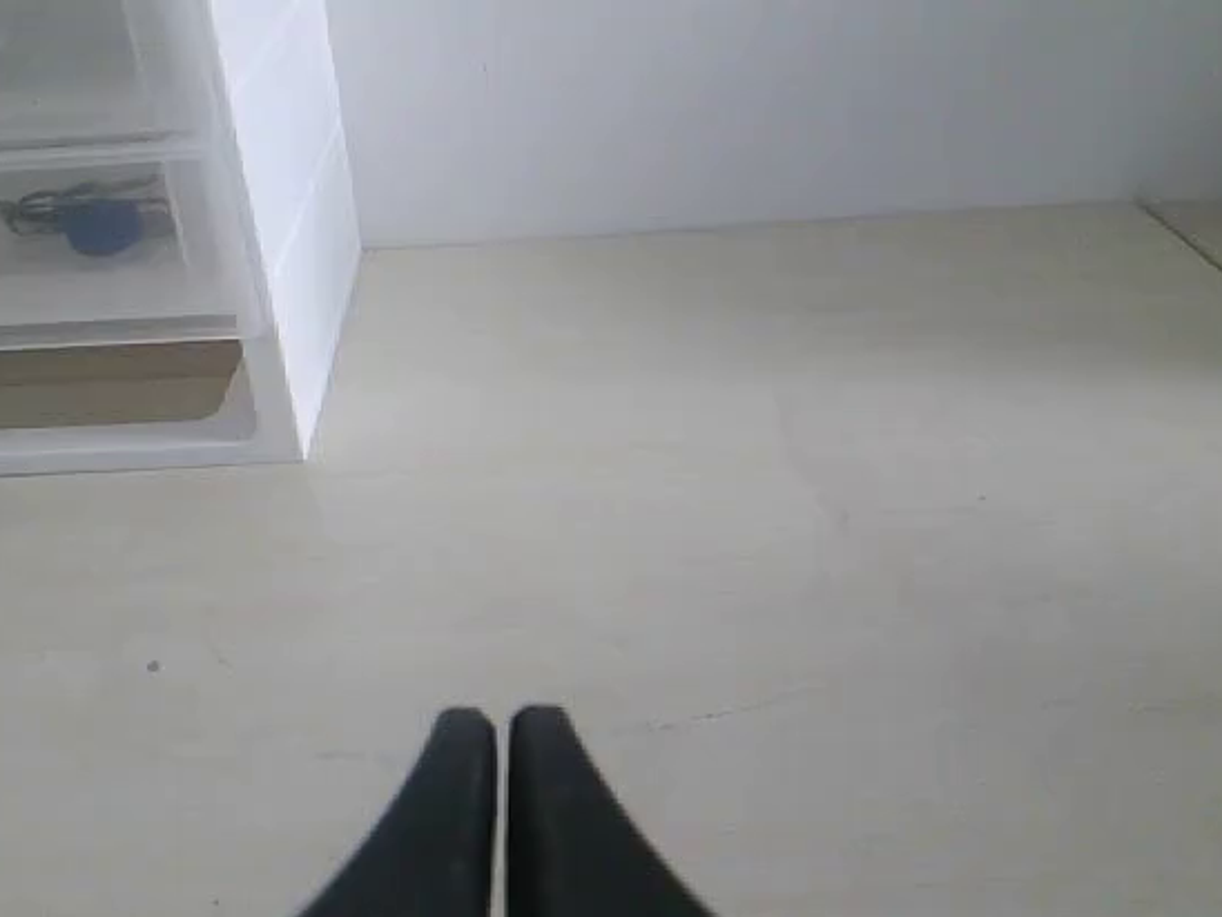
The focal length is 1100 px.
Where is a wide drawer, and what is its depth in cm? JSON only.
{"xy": [103, 246], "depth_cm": 43.6}
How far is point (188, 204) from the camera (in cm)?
42.4
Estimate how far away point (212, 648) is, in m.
0.388
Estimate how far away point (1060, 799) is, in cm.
31.1
